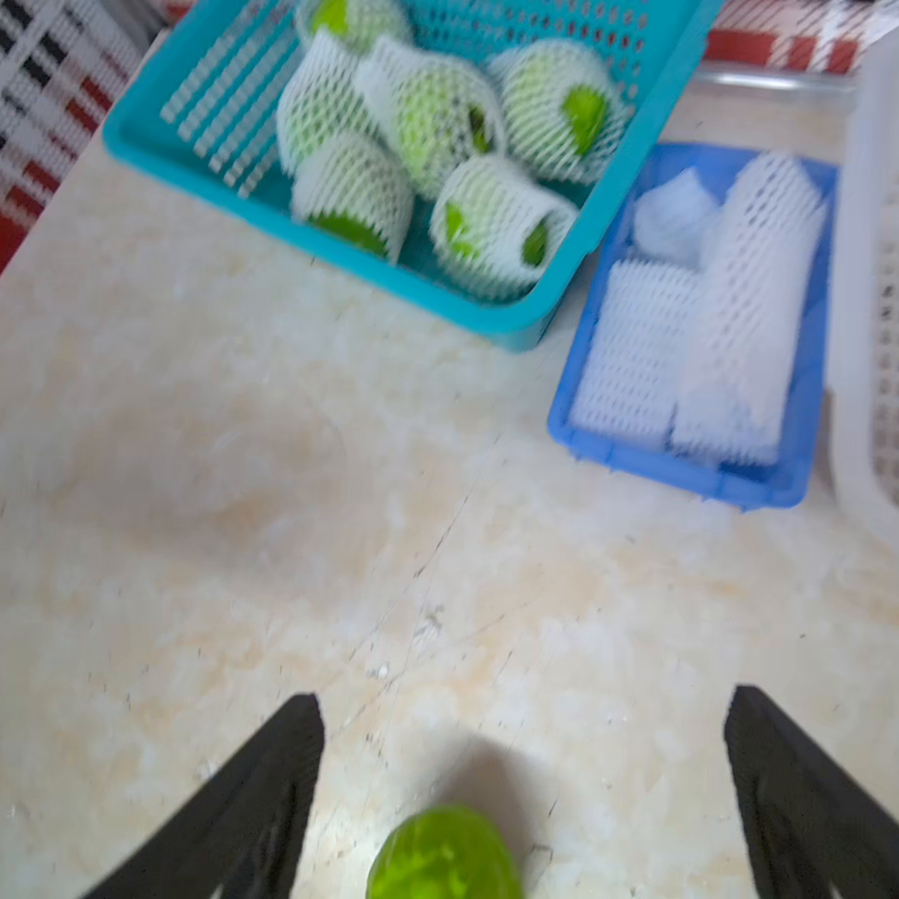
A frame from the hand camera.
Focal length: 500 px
Query: Give the distance from the end effector fingertips to the blue tray seen at [745, 485]. Answer in cm.
Result: I estimate 19.9 centimetres.
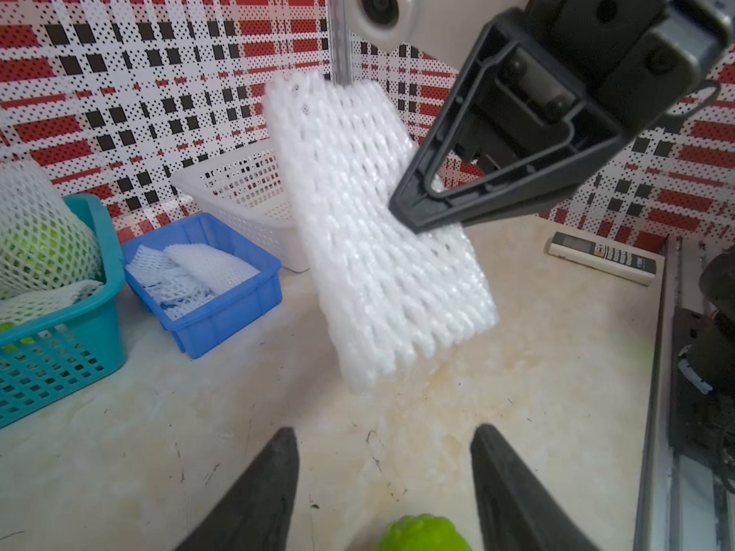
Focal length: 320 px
Query: Give the distance from the end effector fingertips to the blue bin seen at [206, 326]. Answer in cm.
Result: I estimate 31.6 centimetres.
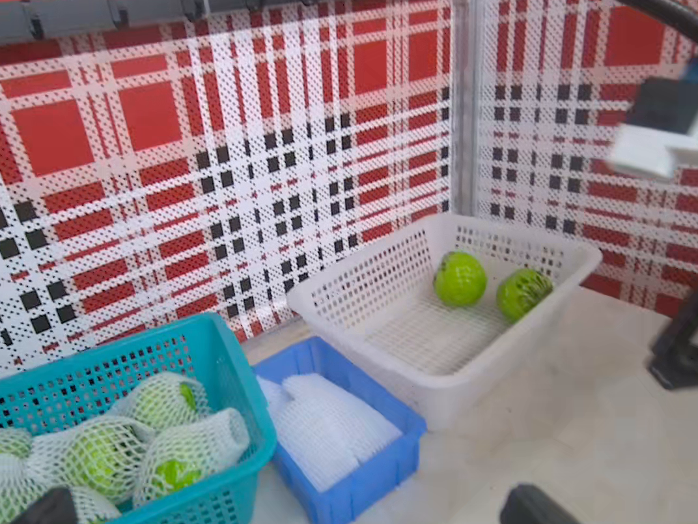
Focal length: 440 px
Query: Give the distance from the end effector fingertips to the blue bin seen at [331, 506]. Answer in cm.
Result: I estimate 32.7 centimetres.
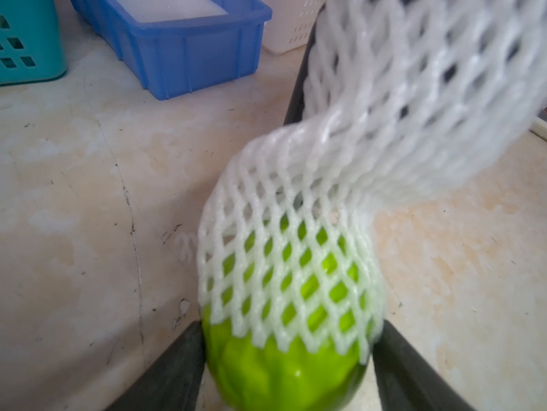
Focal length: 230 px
Query: Give the distance from the end effector fingertips to the blue bin seen at [183, 56]. Answer in cm.
Result: I estimate 21.2 centimetres.
